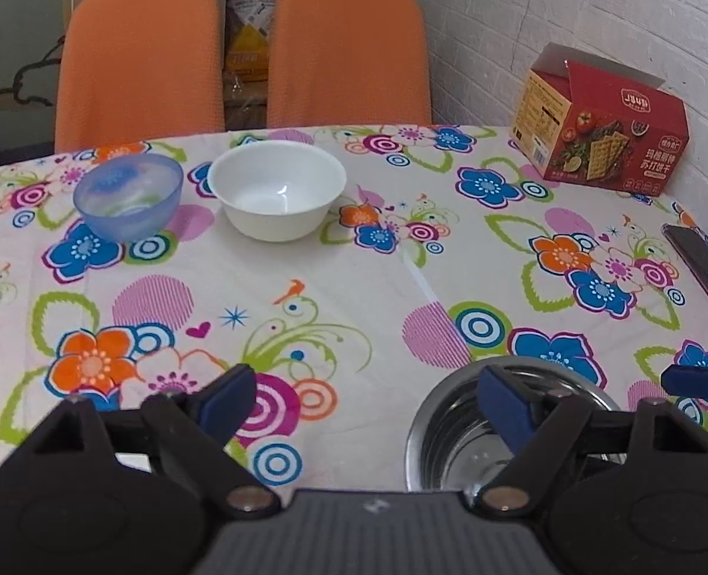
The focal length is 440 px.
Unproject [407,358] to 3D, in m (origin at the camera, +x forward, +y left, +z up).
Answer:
(0.297, -0.036, -0.049)

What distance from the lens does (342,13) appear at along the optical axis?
31.93 inches

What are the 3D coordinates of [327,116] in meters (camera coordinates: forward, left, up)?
(0.906, 0.062, 0.373)

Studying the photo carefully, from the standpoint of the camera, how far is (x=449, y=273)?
14.27 inches

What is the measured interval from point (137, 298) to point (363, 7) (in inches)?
32.74

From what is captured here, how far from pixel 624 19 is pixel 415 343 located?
67.5cm

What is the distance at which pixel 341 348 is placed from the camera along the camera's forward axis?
0.972 feet

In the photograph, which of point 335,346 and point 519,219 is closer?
point 335,346

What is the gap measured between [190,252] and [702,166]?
673mm

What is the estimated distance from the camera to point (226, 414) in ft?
0.383

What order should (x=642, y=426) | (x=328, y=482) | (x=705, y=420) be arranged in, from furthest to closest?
(x=705, y=420)
(x=328, y=482)
(x=642, y=426)

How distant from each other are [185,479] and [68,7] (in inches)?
56.76

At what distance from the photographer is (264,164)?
390 millimetres

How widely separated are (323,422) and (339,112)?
2.639ft

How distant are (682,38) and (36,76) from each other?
171.3 centimetres

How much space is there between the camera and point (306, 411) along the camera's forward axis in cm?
25.9

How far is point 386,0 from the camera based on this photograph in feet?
2.717

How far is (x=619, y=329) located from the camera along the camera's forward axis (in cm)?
33.6

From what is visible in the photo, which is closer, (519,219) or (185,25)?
(519,219)

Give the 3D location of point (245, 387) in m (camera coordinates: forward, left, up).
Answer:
(0.129, 0.033, -0.031)

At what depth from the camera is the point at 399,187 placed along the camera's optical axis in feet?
1.469

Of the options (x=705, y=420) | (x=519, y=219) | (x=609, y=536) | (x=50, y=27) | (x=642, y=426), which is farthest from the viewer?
(x=50, y=27)

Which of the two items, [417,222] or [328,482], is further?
[417,222]
